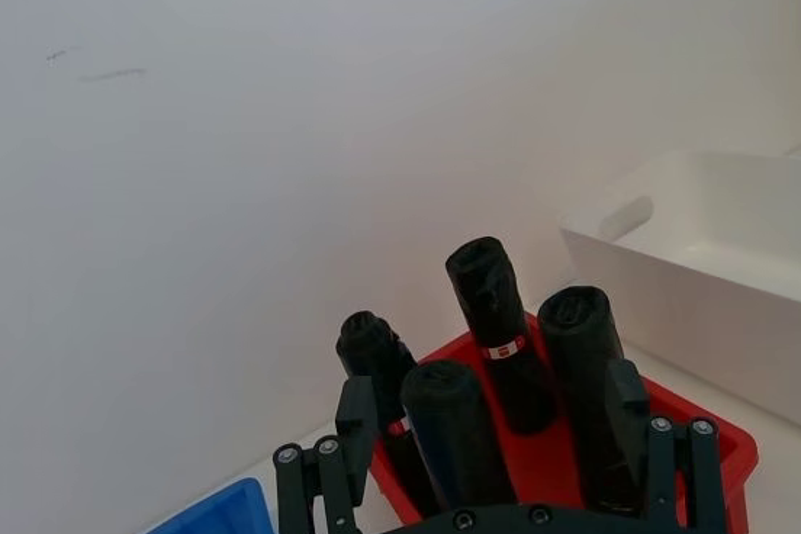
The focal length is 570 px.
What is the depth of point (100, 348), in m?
0.438
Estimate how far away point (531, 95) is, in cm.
58.7
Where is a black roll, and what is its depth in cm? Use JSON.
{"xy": [479, 269], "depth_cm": 39.2}
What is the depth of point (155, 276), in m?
0.448
